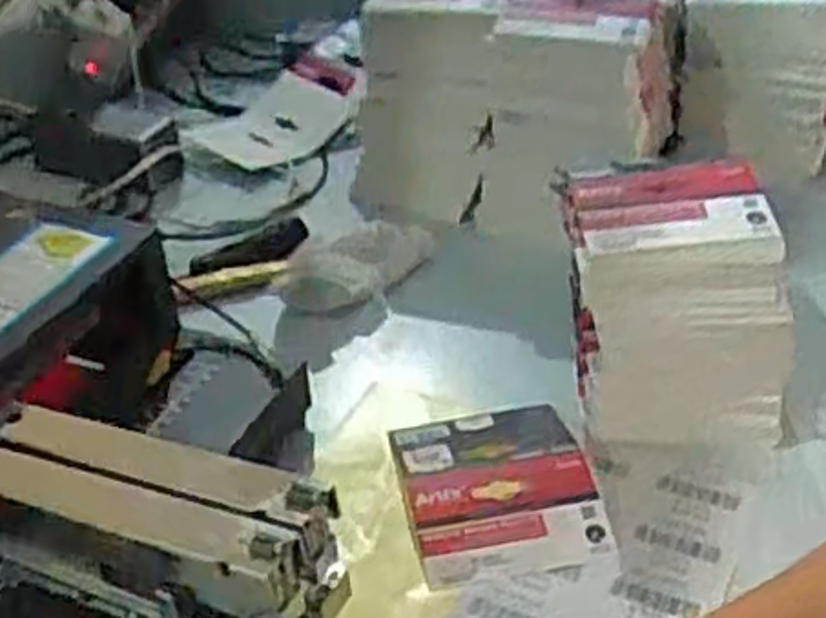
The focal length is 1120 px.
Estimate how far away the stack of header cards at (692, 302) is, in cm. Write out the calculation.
Endpoints: (678, 165), (678, 444)
Actual span: about 15.7 cm
Span in pixels = 444 - 165 = 279 px
Distance = focal length * actual span / span in pixels = 1120 * 15.7 / 279 = 63.0 cm
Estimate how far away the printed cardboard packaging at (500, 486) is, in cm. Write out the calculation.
Endpoints: (406, 514), (593, 477)
Actual span: about 10.5 cm
Span in pixels = sqrt((593 - 406)^2 + (514 - 477)^2) = 191 px
Distance = focal length * actual span / span in pixels = 1120 * 10.5 / 191 = 61.6 cm
